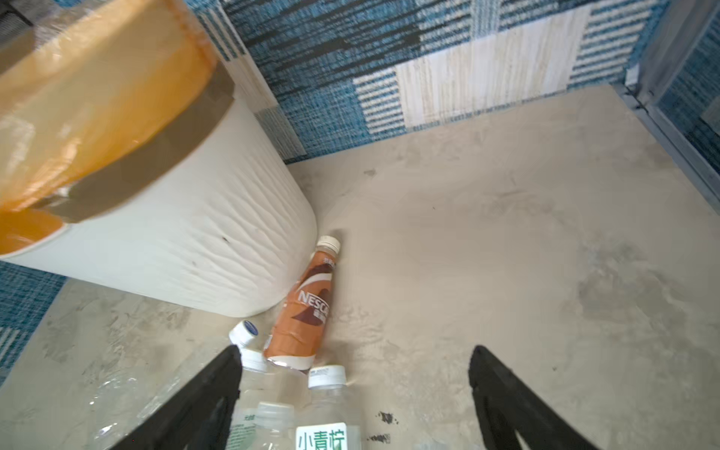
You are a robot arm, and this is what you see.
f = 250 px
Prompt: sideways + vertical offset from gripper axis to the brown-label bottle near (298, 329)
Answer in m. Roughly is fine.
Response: left 0.06m, down 0.14m

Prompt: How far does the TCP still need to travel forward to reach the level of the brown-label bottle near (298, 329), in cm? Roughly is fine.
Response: 14cm

